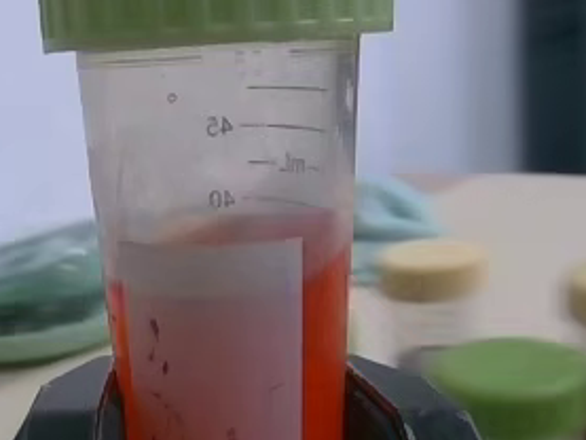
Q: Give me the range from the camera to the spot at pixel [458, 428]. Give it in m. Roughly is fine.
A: 0.08
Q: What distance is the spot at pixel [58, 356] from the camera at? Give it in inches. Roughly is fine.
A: 22
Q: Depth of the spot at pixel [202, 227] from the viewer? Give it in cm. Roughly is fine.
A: 8
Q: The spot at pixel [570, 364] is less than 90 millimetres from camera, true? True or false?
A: False.
